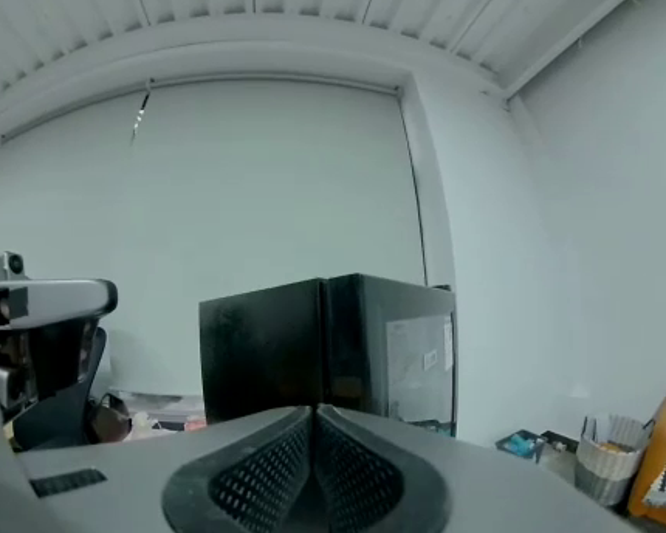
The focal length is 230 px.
Q1. Report the point-to-point distance between the point at x=397, y=400 and the point at x=434, y=364. I need it in mm.
A1. approx 141 mm

Q2. Which is nearest the camera out of the point at x=132, y=134 and the point at x=386, y=319?
A2. The point at x=386, y=319, it seems.

Q3. What's the camera's distance to the black box at x=333, y=343? I need it in mm.
A3. Maybe 200 mm.

Q4. Depth reading at the point at x=434, y=364? I need it in mm.
A4. Roughly 321 mm.

Q5. What's the distance from my viewpoint to the point at x=395, y=313? I need it in mm.
A5. I'd estimate 230 mm.

Q6. How far does the point at x=395, y=313 sit from the black box at x=333, y=343? I need it in mm.
A6. They're about 73 mm apart.

